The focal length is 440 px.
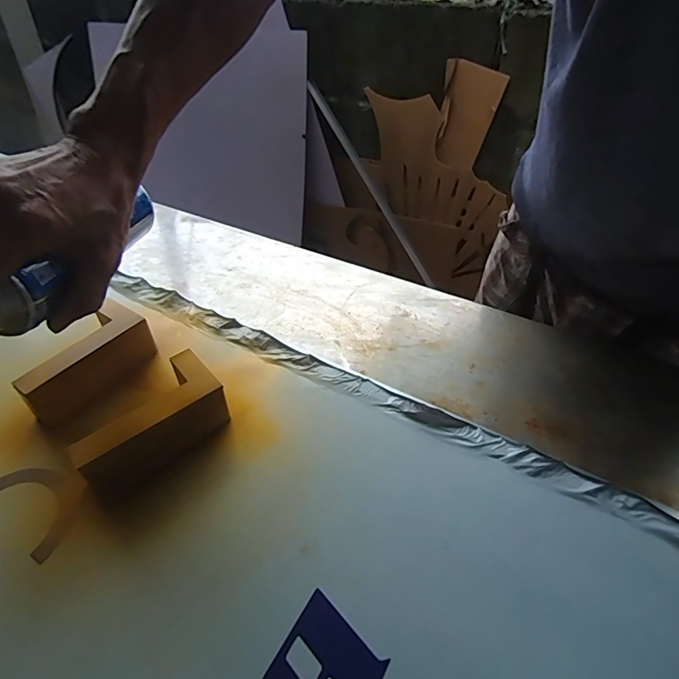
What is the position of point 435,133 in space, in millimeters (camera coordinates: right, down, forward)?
(235, -503, 1067)

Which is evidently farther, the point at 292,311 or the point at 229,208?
the point at 229,208

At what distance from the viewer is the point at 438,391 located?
41.9 centimetres

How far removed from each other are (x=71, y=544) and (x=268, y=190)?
1.087 meters

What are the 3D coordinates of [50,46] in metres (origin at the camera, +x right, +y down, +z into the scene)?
(-1.031, -1.045, 1.558)

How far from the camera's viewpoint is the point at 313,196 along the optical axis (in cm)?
127.4

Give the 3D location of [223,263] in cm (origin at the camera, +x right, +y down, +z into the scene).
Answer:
(-15.6, -10.2, 58.5)

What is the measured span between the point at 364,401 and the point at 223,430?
120mm

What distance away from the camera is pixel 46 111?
165.6 centimetres

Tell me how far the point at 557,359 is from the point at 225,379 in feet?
1.111

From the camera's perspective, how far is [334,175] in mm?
1251

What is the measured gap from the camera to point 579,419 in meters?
0.405

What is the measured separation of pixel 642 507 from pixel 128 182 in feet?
1.379

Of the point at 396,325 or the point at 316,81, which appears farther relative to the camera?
the point at 316,81

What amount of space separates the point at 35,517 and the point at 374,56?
1.182 metres

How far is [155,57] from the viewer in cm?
30.5

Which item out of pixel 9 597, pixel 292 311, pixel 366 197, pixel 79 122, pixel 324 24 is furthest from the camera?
pixel 366 197

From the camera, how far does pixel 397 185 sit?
3.846ft

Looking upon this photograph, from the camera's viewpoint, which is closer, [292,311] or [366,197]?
[292,311]

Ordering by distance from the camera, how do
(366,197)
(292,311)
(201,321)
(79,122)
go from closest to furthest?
(79,122), (201,321), (292,311), (366,197)

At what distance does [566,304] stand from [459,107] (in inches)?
28.24

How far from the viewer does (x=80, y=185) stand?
284 millimetres

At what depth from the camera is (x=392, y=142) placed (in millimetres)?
1136
